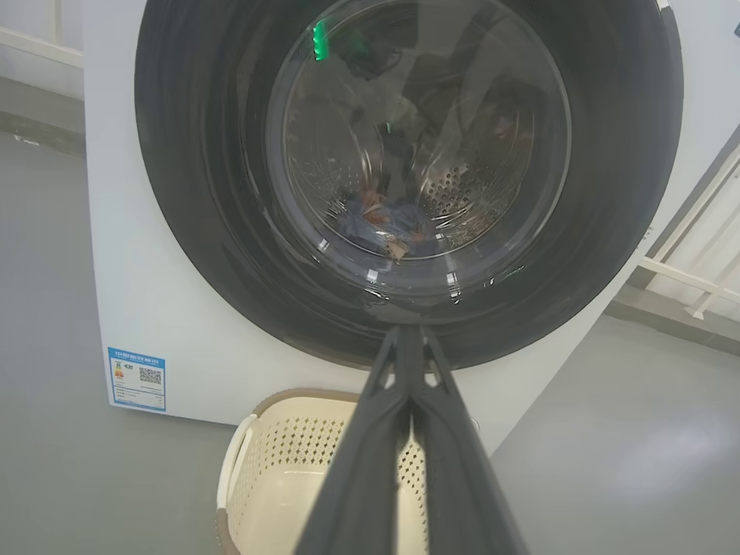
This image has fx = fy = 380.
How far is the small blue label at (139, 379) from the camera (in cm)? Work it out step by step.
Actual size ≈ 6.8 cm
Edges: (110, 375), (165, 384)
Size in the image = √((165 - 110)² + (384 - 375)²) = 56 px
Distance from the camera = focal length · actual size / size in the image = 380 · 6.8 / 56 = 46.1 cm
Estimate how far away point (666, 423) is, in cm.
94.5
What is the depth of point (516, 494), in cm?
61.2
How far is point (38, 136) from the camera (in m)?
0.901
